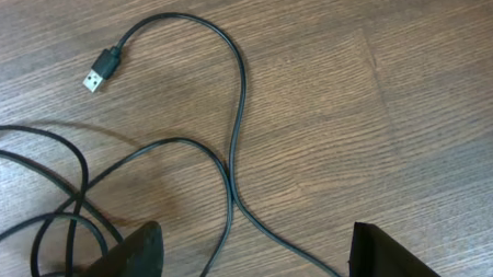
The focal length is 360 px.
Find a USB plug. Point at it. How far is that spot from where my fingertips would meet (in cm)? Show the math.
Where the fingertips would meet: pixel (261, 240), depth ~ 9.5 cm
USB plug: pixel (106, 62), depth ~ 24.1 cm
Forward = object depth - fingertip depth = 24.1 - 9.5 = 14.6 cm
Right of the fingertips ~ -10.6 cm
Down from the fingertips ~ -6.7 cm
Distance = sqrt(forward**2 + right**2 + down**2) = sqrt(14.6**2 + (-10.6)**2 + (-6.7)**2) = 19.2 cm
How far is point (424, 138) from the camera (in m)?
0.249
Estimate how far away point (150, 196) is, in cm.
24.7
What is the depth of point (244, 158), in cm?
24.8
